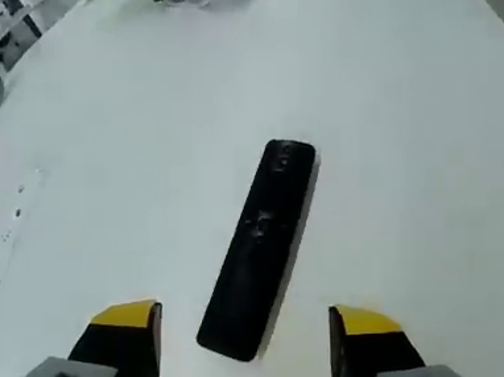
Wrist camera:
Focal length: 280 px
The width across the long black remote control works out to 4cm.
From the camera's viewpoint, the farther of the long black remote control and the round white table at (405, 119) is the round white table.
